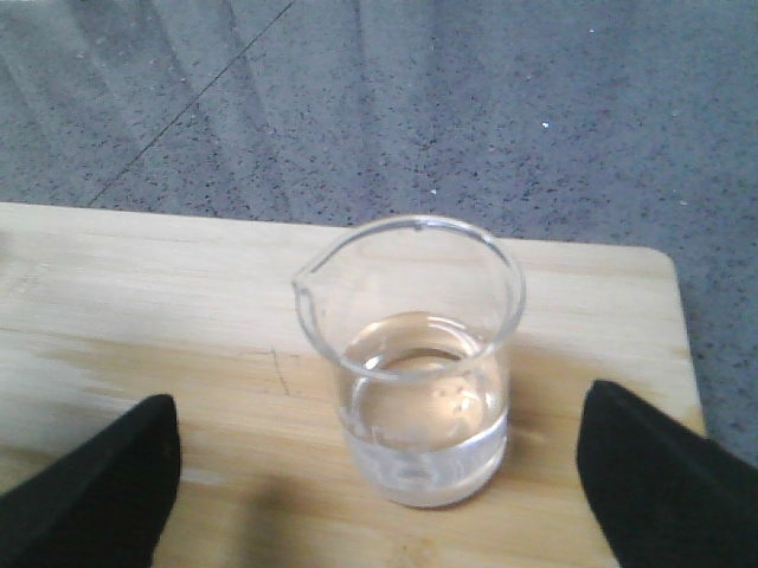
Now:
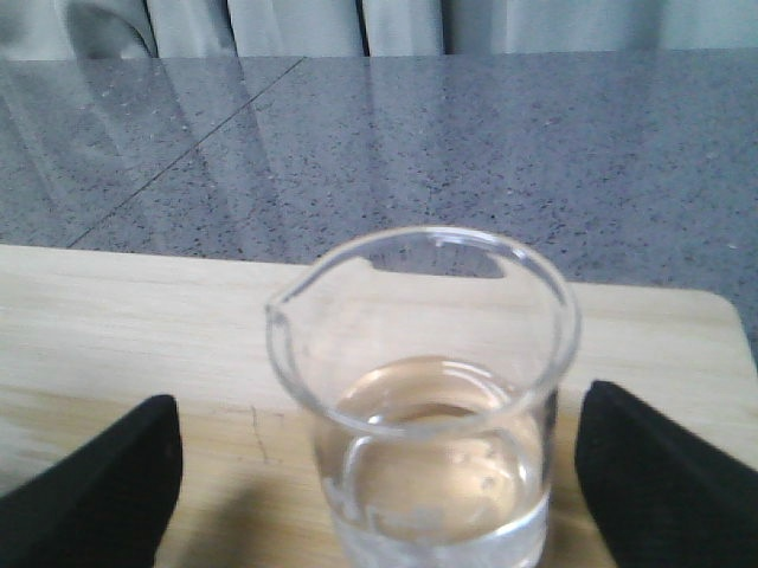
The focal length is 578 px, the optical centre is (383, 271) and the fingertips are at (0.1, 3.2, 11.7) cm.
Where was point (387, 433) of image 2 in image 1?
[387, 378]
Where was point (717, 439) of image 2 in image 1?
[644, 372]
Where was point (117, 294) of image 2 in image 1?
[146, 252]
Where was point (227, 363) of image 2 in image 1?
[249, 313]
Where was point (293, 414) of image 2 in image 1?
[307, 355]
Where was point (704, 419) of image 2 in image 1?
[635, 356]
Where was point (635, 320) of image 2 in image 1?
[590, 273]
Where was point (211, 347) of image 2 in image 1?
[233, 299]
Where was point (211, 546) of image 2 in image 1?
[248, 457]
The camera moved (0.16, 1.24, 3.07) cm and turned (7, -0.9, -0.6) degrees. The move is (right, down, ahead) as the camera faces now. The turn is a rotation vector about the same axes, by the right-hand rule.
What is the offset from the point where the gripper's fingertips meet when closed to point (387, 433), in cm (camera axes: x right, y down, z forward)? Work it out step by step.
Match in image 1: (387, 378)
Lens distortion: small, but there's too little parallax to triangulate reliably
Estimated depth ≈ 9.4 cm
Right of the camera = (x - centre x) * depth / focal length = (387 - 383) * 9.4 / 578 = 0.1 cm
Down from the camera = (y - centre y) * depth / focal length = (433 - 271) * 9.4 / 578 = 2.6 cm
Offset = (right, down, depth) - fingertips = (0.1, 2.6, 9.4) - (0.1, 3.2, 11.7) = (0.0, -0.6, -2.3) cm
Between the fingers? maybe
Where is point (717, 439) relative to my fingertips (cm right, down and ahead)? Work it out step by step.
Match in image 1: (644, 372)
Lens distortion: small
With the camera's turn undone = (644, 372) rotated by (-7, 0.9, 0.6) degrees = (662, 451)
Shift in x = 662 - 717 = -55 px
Pixels from centre = 662 - 383 = 279 px
Depth = (focal length * move right - pixels from centre * move ahead) / shift = (578 * 0.16 - 279 * 3.07) / (-55) = (92.48 - 856.53) / (-55) = -764.05 / (-55) = 13.9 cm
Right of the camera = (x - centre x) * depth / focal length = (717 - 383) * 13.9 / 578 = 8.0 cm
Down from the camera = (y - centre y) * depth / focal length = (439 - 271) * 13.9 / 578 = 4.0 cm
Offset = (right, down, depth) - fingertips = (8.0, 4.0, 13.9) - (0.1, 3.2, 11.7) = (7.9, 0.8, 2.2) cm
Between the fingers? no
